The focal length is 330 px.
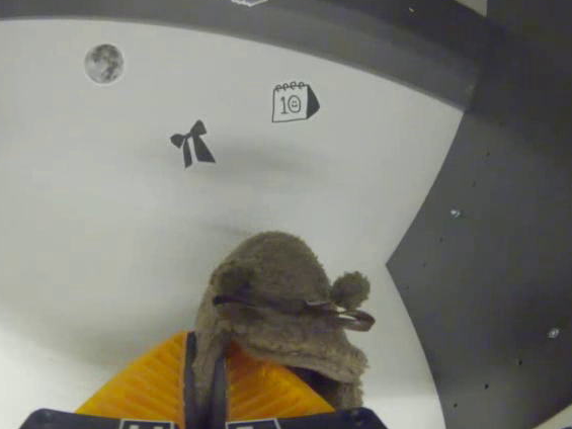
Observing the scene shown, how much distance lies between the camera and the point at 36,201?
0.252 meters

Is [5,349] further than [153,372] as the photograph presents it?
Yes

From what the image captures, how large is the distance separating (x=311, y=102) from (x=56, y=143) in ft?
0.812

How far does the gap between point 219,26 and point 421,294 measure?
315mm

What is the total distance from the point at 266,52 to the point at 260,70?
1.8cm

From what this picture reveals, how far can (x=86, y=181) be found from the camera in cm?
28.0

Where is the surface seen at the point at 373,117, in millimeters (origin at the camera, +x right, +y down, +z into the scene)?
(81, -93, 269)

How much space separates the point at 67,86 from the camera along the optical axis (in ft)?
0.739

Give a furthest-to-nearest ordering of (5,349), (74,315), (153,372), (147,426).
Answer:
(74,315)
(5,349)
(153,372)
(147,426)

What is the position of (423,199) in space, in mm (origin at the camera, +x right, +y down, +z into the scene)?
(144, -15, 315)

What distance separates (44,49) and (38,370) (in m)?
0.305

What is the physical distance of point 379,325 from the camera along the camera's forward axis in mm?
272

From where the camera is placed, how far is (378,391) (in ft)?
0.668

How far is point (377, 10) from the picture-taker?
21.6cm

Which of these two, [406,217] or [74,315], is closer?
[74,315]

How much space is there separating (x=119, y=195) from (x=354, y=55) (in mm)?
267

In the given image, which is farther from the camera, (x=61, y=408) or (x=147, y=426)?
(x=61, y=408)

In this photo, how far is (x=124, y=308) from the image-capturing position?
0.196m

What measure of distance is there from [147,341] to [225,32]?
0.874ft

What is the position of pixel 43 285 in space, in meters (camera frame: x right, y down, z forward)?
(-0.167, 0.061, 0.178)

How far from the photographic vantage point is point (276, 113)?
0.262 m

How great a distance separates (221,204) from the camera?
12.00 inches

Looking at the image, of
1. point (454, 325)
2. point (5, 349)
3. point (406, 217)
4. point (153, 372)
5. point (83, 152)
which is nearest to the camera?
point (153, 372)
